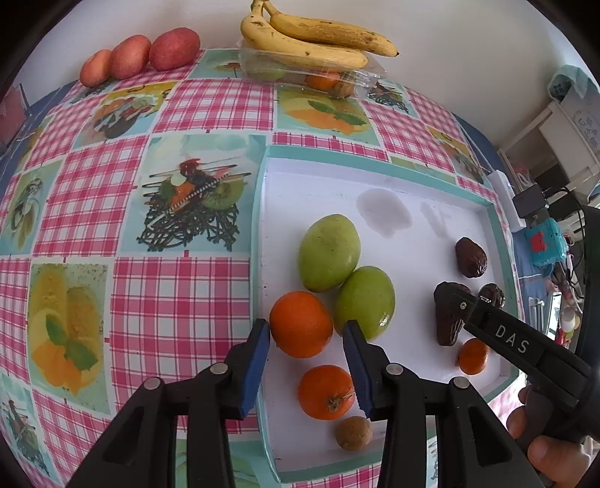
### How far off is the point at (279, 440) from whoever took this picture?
About 4.7 inches

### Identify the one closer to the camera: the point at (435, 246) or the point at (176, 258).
The point at (176, 258)

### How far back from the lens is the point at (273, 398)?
About 5.1 inches

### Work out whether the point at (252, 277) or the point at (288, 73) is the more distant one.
The point at (288, 73)

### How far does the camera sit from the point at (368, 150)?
About 8.2 inches

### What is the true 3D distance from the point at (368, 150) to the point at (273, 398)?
About 9.1 inches

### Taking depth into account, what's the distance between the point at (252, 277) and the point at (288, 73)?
About 9.5 inches

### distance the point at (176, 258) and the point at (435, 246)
About 8.8 inches

